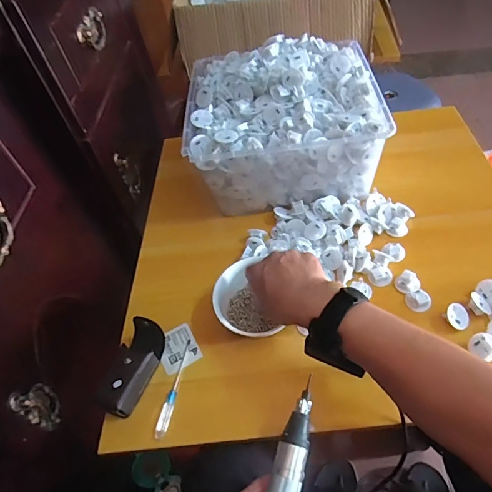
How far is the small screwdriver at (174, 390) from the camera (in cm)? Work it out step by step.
Edges: (190, 339), (158, 439)
Physical span parallel to the image plane ≈ 13.1 cm
Apparent span = √((190 − 158)² + (439 − 339)²) = 105 px
Focal length ≈ 400 px
Depth = focal length × physical span ÷ apparent span = 400 × 13.1 ÷ 105 = 49.9 cm
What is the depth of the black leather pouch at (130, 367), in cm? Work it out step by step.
Edges: (155, 322), (109, 413)
Physical span parallel to the image plane ≈ 12.9 cm
Apparent span = √((155 − 109)² + (413 − 322)²) = 102 px
Depth = focal length × physical span ÷ apparent span = 400 × 12.9 ÷ 102 = 50.6 cm
